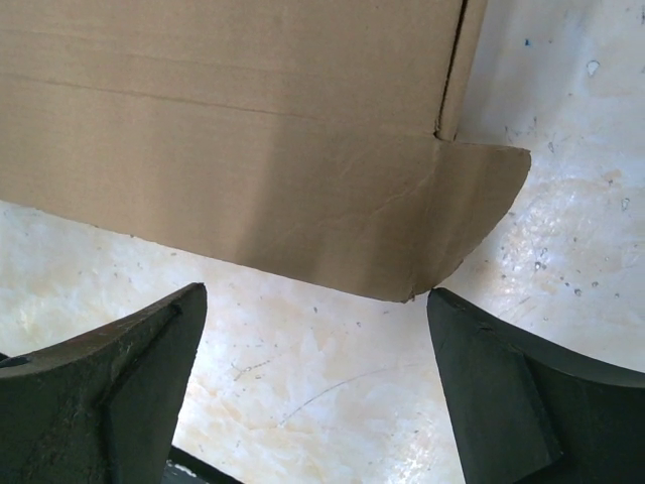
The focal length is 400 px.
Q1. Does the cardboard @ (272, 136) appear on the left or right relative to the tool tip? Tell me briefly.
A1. With the gripper as reference, the cardboard @ (272, 136) sits to the left.

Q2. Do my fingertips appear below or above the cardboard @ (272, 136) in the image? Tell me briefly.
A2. In the image, the fingertips are below the cardboard @ (272, 136).

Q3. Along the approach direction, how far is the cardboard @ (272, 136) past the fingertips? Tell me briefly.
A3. Along the gripper's pointing direction, the cardboard @ (272, 136) lies ahead of the fingertips by 3.2 centimetres.

